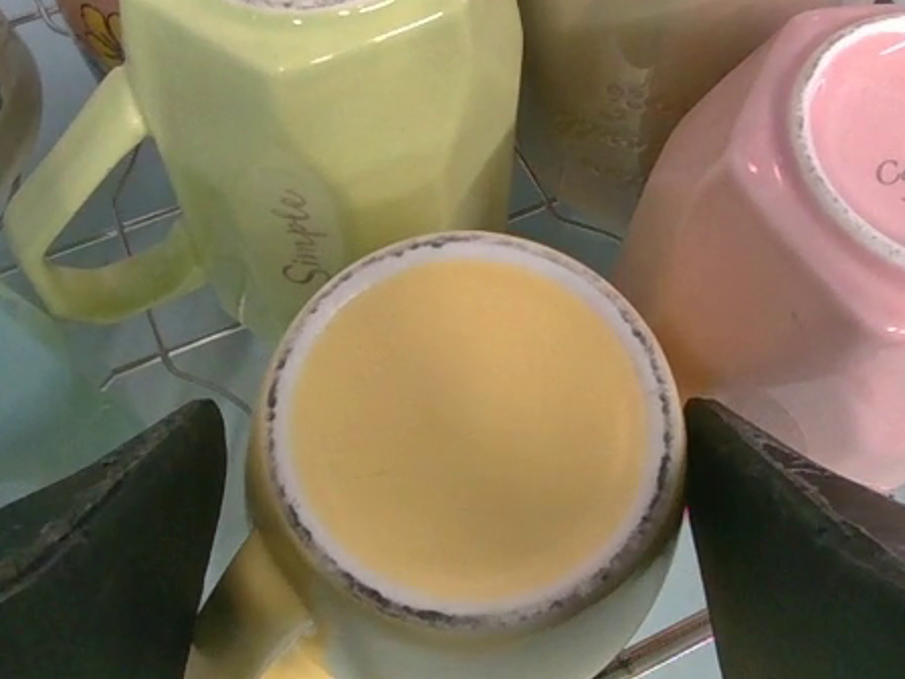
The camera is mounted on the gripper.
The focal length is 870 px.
(1) In the camera view, is neither 'the gripper is right of the pink mug located at (x=873, y=269)' nor 'the pink mug located at (x=873, y=269) is left of the gripper' false?
Solution: no
(2) In OpenGL-style texture coordinates with v = 0 at the bottom of the image, which has the smaller v, the pink mug located at (x=873, y=269) or the yellow mug located at (x=445, y=572)?
Solution: the yellow mug
(3) Sweeping the gripper from the image's left edge toward its right edge, which object does it meet first, the pink mug located at (x=873, y=269) or the yellow mug located at (x=445, y=572)?
Solution: the yellow mug
(4) Rotate this image 180 degrees: would the yellow mug located at (x=445, y=572) then appear higher than the pink mug located at (x=873, y=269)?
Solution: yes
